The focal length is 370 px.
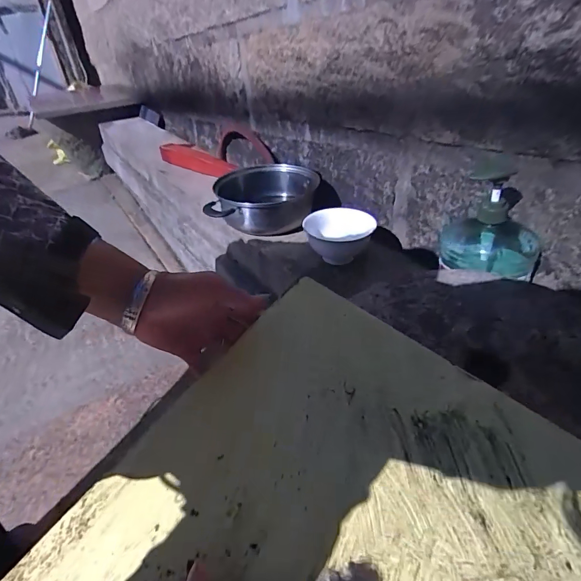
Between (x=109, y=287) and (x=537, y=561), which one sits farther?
(x=109, y=287)

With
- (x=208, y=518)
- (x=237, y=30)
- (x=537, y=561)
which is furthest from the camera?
(x=237, y=30)

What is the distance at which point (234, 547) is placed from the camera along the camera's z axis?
0.282m

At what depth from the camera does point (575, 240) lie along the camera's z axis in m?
0.478

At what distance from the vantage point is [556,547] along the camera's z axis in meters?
0.228

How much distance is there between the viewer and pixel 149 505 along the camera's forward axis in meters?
0.323

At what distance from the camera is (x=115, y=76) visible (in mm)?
2065

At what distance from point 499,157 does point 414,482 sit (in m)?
0.469

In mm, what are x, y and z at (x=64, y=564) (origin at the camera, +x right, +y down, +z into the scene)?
(-193, 235, 318)

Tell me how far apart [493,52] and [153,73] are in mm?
1498

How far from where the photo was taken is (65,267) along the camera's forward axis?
0.275 m

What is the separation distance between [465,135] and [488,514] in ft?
1.667

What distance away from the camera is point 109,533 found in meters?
0.321

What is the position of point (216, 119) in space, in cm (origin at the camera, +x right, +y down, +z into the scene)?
(-25.4, -58.3, 126.7)

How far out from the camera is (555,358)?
359 mm

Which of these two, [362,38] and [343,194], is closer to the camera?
[362,38]

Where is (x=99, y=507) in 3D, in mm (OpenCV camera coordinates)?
(-173, 197, 337)

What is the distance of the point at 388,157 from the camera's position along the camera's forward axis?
0.702 meters

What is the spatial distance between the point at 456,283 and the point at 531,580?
30.9 centimetres

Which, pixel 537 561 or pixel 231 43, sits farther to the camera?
pixel 231 43

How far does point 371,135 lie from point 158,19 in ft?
3.689

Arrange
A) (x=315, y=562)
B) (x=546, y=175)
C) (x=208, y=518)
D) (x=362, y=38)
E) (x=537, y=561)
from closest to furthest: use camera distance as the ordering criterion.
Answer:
(x=537, y=561) < (x=315, y=562) < (x=208, y=518) < (x=546, y=175) < (x=362, y=38)

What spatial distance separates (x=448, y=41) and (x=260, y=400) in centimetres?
55.2
